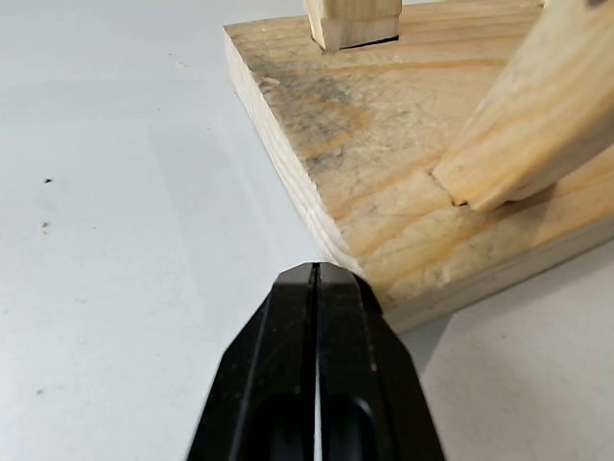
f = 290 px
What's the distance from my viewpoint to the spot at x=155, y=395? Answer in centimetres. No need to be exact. 9 centimetres.
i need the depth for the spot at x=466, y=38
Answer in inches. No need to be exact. 6 inches.
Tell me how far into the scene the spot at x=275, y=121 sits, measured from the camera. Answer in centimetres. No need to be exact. 12 centimetres.
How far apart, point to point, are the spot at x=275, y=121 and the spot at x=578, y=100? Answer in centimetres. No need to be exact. 9 centimetres.
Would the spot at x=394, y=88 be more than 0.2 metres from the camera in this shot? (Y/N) N.
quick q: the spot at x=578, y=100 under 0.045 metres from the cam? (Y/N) N.
